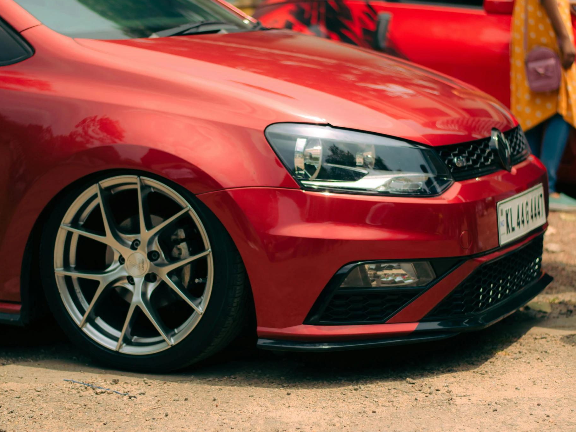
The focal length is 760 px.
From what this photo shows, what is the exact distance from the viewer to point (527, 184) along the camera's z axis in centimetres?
275

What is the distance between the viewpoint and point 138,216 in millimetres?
2578

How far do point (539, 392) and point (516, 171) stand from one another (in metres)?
0.79

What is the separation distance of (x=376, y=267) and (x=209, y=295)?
540 mm

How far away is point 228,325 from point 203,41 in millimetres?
1127

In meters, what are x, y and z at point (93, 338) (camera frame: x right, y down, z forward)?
(-0.67, 0.42, 2.61)

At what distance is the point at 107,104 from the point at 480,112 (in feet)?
4.31

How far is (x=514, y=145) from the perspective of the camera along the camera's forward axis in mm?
2891

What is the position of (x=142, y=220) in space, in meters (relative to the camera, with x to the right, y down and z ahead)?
(-0.47, 0.01, 2.48)

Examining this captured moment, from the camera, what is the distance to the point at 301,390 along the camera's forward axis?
2451 millimetres

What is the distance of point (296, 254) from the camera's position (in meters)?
2.29

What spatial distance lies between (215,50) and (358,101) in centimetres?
62

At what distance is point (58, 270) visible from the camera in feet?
8.48

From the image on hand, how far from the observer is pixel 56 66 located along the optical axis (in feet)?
8.38

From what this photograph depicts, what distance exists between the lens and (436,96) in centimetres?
274

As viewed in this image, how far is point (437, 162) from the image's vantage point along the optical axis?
7.91ft

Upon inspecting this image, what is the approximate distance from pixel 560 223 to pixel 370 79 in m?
2.42

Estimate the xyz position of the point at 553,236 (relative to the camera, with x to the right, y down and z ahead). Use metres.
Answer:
(1.54, 0.12, 4.42)
